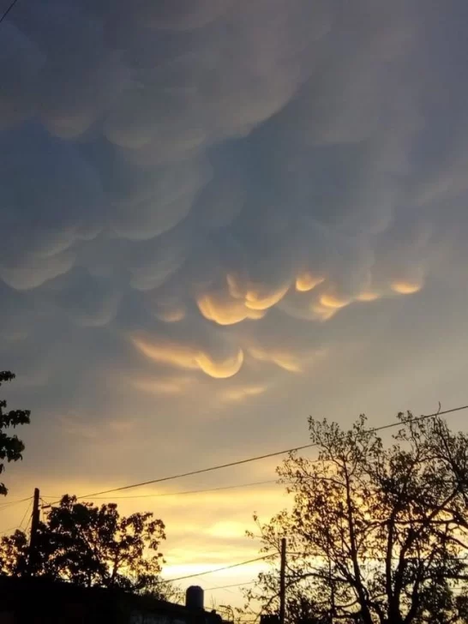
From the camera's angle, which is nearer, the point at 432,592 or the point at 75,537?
the point at 432,592

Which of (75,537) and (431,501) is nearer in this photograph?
(431,501)

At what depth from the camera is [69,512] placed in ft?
163

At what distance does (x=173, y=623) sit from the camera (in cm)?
3572

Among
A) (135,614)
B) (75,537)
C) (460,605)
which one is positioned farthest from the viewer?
(75,537)

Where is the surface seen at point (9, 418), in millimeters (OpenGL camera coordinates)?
(-7975, -3797, -21391)

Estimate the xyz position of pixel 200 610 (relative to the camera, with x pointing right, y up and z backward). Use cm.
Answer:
(-211, -1865, -3753)

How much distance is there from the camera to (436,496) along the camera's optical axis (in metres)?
28.1

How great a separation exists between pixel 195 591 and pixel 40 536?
15.7 m

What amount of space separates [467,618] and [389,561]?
3984mm

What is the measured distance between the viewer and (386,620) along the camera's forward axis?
2839 cm

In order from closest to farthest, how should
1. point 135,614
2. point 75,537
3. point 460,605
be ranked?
point 460,605
point 135,614
point 75,537

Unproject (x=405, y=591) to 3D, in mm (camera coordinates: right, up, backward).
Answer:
(8143, -13219, -28484)

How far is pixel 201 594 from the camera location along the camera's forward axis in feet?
130

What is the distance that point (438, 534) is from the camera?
1082 inches

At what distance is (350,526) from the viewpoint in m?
30.0

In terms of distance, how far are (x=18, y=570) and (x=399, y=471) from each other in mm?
33019

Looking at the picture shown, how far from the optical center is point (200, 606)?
3881 cm

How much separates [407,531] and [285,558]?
342 inches

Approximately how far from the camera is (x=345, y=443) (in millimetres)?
31859

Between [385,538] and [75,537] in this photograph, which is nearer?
[385,538]

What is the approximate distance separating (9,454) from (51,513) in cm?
3177

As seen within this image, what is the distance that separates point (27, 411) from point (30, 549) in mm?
14533
